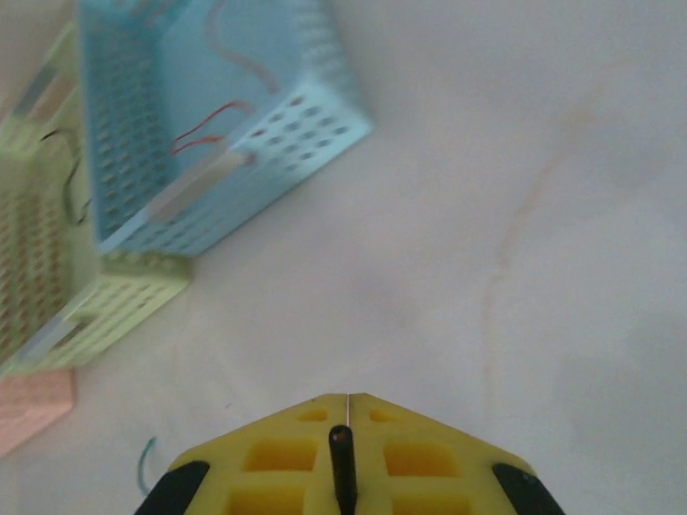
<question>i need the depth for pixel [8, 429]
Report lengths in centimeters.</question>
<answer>43.5 cm.</answer>
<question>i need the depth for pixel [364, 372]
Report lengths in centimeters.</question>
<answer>26.5 cm.</answer>
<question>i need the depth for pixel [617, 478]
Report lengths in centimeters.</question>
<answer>18.5 cm.</answer>
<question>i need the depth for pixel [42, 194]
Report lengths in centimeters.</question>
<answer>52.2 cm.</answer>
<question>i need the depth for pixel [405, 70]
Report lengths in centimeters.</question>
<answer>28.2 cm.</answer>
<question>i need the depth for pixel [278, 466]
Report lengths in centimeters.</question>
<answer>7.3 cm.</answer>
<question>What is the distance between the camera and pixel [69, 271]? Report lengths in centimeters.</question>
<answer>49.5 cm.</answer>
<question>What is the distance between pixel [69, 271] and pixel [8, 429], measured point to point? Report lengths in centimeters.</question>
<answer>17.0 cm.</answer>
